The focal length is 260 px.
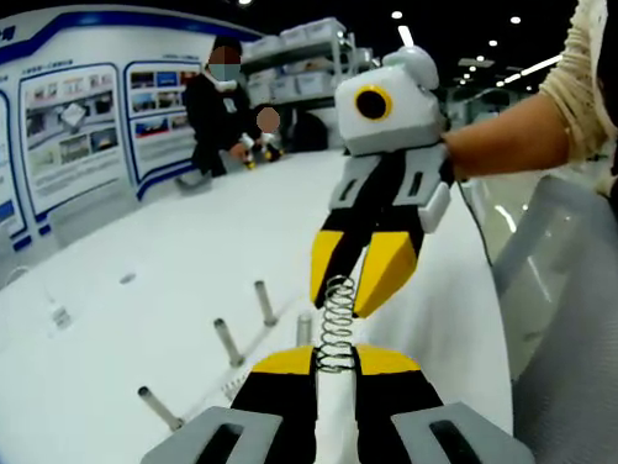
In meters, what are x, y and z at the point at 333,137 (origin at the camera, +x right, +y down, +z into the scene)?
(0.223, -0.881, 2.331)

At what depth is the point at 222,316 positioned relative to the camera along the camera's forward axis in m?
0.310

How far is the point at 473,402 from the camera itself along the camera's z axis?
0.152m

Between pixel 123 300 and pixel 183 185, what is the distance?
2.497 feet

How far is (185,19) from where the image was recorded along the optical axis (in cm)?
181.8

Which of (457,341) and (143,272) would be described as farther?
(143,272)

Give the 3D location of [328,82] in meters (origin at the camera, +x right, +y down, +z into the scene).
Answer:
(0.184, -1.563, 2.414)

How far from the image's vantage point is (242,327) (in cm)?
28.9

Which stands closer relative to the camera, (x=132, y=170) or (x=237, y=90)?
(x=237, y=90)

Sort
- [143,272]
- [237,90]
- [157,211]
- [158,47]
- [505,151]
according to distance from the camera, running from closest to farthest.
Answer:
1. [505,151]
2. [143,272]
3. [157,211]
4. [237,90]
5. [158,47]

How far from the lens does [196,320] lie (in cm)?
30.5

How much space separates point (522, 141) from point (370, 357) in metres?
0.268

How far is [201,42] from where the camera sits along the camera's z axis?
2.115m

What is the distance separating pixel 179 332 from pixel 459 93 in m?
6.367

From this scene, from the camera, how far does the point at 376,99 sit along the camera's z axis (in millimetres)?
158

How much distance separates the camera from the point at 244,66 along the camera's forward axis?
2530 millimetres

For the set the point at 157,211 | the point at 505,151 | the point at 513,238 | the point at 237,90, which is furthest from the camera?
the point at 237,90

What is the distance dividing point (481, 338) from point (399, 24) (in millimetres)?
5036

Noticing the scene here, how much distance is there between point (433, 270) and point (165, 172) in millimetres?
2430

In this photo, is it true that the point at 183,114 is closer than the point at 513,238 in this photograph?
No

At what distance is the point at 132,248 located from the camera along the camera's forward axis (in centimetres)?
55.2

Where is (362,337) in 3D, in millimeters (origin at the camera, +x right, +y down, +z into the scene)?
(54, 111, 255)

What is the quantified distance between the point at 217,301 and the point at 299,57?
2.906m
